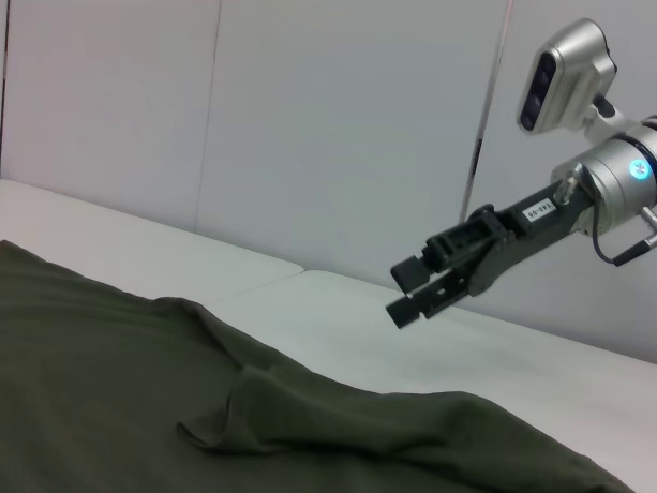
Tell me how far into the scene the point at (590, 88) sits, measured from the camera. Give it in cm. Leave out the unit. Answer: 54.4
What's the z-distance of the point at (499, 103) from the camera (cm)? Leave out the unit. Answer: 76.0
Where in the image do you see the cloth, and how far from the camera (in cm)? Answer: (146, 393), 44.6 centimeters
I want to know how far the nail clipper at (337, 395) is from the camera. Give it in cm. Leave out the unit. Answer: not visible
